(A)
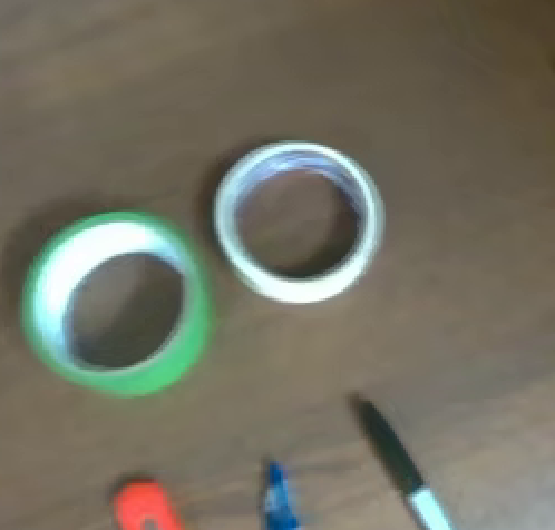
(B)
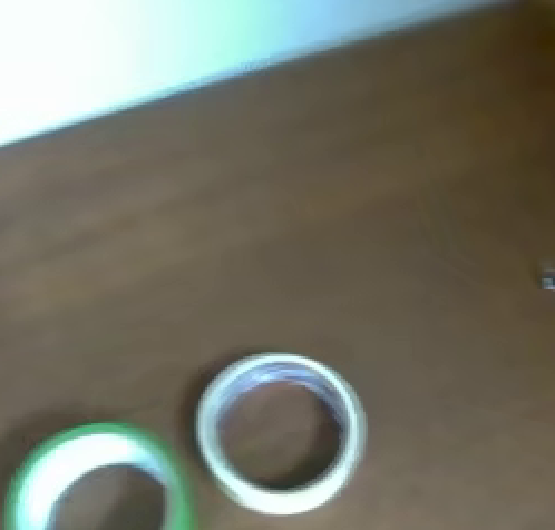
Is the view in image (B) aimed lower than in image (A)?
no

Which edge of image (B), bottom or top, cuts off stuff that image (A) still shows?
bottom

